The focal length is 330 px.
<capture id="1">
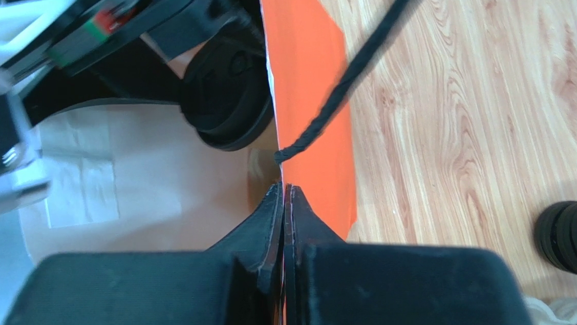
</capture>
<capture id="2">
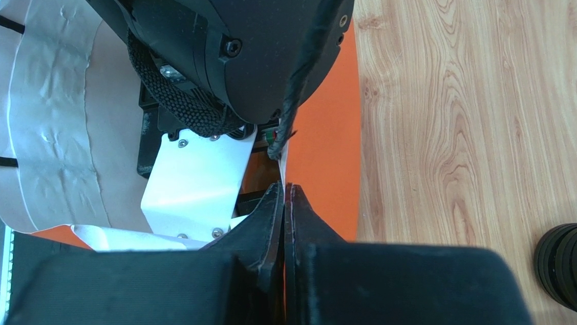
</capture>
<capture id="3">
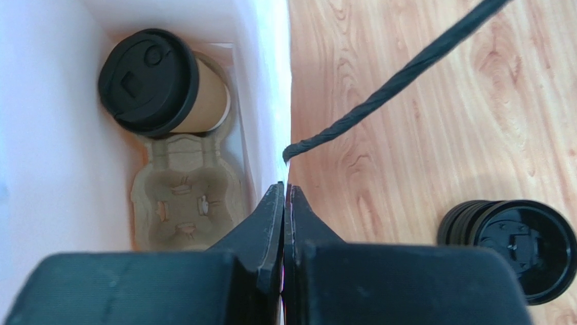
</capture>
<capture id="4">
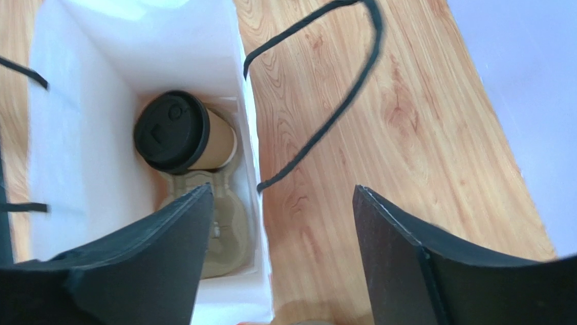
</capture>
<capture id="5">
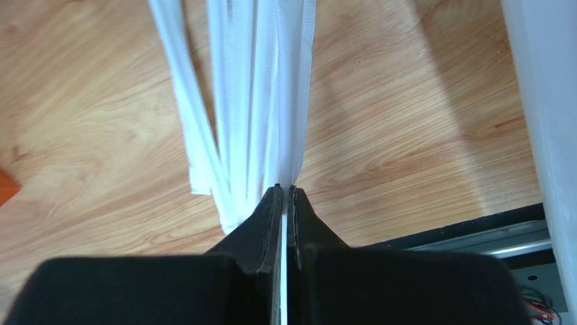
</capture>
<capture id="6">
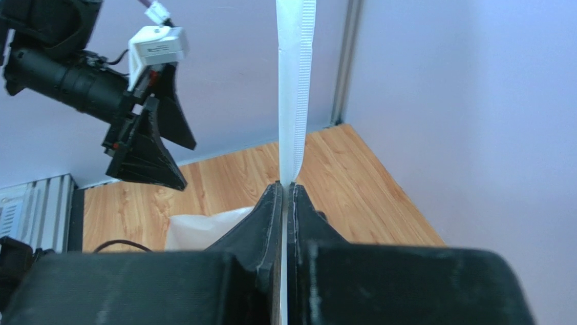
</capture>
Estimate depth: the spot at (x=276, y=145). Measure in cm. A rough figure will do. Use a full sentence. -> The distance between the camera and the spot at (x=276, y=145) comes out to 89 centimeters.
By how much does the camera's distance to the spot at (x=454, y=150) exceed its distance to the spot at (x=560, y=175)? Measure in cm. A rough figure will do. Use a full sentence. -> From the camera, the spot at (x=454, y=150) is more distant than the spot at (x=560, y=175) by 16 centimeters.
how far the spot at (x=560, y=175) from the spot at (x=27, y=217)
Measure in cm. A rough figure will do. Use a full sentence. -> The segment joining the spot at (x=560, y=175) and the spot at (x=27, y=217) has a length of 98 centimeters.
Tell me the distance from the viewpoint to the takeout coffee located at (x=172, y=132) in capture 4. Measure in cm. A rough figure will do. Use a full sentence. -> The takeout coffee located at (x=172, y=132) in capture 4 appears at a camera distance of 33 centimeters.
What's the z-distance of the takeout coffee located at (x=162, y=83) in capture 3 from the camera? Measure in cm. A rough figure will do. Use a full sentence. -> By my estimate, the takeout coffee located at (x=162, y=83) in capture 3 is 25 centimeters from the camera.
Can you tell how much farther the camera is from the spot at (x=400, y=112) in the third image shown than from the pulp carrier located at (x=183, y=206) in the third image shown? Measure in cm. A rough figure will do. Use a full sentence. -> The camera's distance to the spot at (x=400, y=112) in the third image shown is greater than its distance to the pulp carrier located at (x=183, y=206) in the third image shown by 6 centimeters.
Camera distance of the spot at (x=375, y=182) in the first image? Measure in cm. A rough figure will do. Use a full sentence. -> Looking through the camera, the spot at (x=375, y=182) in the first image is about 43 centimeters away.
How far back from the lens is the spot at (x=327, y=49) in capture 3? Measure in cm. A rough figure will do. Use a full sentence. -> The spot at (x=327, y=49) in capture 3 is at a depth of 39 centimeters.
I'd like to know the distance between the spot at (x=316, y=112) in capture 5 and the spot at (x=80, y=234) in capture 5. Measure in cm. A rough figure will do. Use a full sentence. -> Taking depth into account, the spot at (x=316, y=112) in capture 5 and the spot at (x=80, y=234) in capture 5 are 27 centimeters apart.
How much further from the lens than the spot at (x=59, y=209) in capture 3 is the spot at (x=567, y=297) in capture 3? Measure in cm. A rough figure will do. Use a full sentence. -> The depth of the spot at (x=567, y=297) in capture 3 minus the depth of the spot at (x=59, y=209) in capture 3 comes out to 15 centimeters.
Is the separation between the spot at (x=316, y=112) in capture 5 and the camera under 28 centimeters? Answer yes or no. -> yes
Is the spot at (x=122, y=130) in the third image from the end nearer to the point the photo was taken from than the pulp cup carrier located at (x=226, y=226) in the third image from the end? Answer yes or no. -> yes
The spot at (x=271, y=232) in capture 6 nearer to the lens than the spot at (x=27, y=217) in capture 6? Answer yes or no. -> yes
